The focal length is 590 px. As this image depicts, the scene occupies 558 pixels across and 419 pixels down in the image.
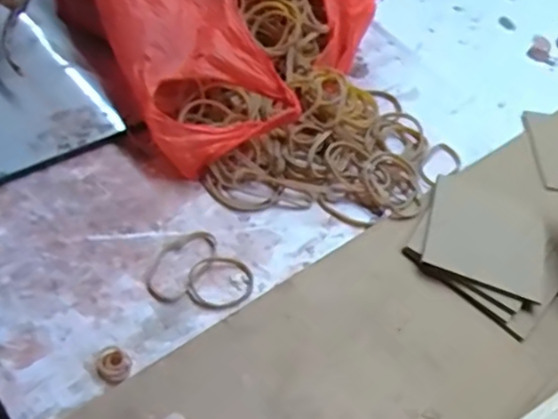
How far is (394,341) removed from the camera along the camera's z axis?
465mm

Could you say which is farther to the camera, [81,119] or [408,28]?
[408,28]

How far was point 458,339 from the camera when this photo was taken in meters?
0.483

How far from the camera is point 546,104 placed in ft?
2.261

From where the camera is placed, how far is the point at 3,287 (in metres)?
0.429

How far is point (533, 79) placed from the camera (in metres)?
0.714

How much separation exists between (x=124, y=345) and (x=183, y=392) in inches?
2.43

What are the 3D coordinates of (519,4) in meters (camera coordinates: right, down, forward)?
(0.318, -0.271, 0.808)

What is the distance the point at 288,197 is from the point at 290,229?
3.4cm

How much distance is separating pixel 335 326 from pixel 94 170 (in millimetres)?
250

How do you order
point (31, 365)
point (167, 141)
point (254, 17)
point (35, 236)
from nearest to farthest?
point (31, 365) → point (35, 236) → point (167, 141) → point (254, 17)

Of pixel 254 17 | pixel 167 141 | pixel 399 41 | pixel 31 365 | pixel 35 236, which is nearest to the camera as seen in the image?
pixel 31 365

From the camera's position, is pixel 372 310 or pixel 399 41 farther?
pixel 399 41

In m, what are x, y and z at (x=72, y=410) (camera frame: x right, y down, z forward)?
(-0.141, 0.137, 0.388)

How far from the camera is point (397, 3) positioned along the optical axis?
2.506 ft

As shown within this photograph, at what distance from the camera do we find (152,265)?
0.467 m

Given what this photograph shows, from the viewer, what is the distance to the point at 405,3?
0.765 metres

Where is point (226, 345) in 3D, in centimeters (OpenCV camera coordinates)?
(-3.9, 10.1, 42.7)

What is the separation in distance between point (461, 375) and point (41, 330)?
324mm

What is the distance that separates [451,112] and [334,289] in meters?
0.283

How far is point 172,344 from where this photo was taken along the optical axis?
43.2 centimetres

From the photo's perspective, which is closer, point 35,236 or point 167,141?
point 35,236

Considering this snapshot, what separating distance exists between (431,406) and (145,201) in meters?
0.287
